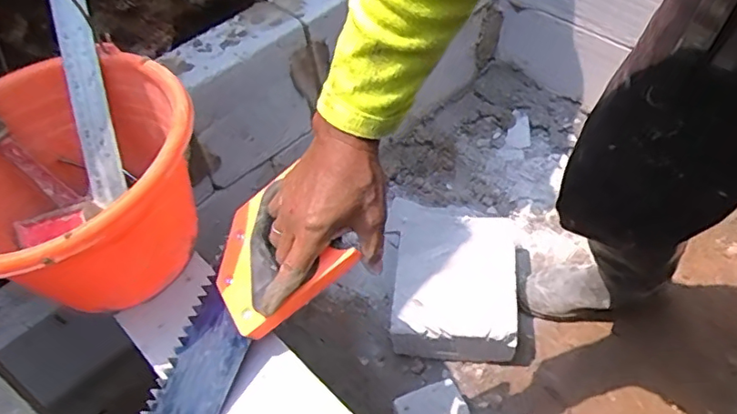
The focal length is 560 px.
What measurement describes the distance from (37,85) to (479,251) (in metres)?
0.717

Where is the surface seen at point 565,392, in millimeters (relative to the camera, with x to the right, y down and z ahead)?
(323, 304, 923)

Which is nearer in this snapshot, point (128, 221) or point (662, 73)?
point (128, 221)

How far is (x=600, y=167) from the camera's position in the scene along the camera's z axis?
57.2cm

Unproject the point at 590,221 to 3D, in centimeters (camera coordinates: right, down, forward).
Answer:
(24.2, 1.6, 61.4)

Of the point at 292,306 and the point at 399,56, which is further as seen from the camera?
the point at 292,306

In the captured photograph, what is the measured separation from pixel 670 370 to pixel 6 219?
0.959 meters

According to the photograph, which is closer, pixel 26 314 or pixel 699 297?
pixel 26 314

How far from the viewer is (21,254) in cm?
40.2

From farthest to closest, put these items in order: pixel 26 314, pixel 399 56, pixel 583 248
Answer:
pixel 583 248, pixel 26 314, pixel 399 56

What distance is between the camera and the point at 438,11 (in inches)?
15.72

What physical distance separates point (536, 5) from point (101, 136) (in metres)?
0.909

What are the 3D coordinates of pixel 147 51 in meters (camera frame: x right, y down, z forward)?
(-0.360, -0.254, 0.909)

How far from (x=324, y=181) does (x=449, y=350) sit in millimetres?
584

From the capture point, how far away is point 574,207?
63.3cm

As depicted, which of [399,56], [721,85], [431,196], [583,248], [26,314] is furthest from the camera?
[431,196]

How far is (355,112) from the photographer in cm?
43.4

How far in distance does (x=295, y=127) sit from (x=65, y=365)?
53.0 centimetres

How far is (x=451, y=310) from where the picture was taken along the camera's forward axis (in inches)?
36.09

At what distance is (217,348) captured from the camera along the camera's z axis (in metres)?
0.500

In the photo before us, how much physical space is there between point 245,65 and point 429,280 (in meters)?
0.462

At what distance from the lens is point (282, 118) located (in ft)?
3.089

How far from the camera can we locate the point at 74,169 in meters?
0.604
